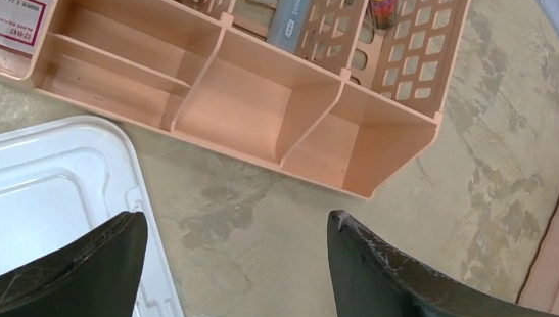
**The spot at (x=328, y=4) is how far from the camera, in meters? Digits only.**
0.311

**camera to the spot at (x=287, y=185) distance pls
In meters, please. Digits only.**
0.353

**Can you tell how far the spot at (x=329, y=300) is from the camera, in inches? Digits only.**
14.9

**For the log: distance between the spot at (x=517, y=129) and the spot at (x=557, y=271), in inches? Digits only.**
5.9

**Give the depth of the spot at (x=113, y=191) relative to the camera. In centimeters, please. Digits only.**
28.0

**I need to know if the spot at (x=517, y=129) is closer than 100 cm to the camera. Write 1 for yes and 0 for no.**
1

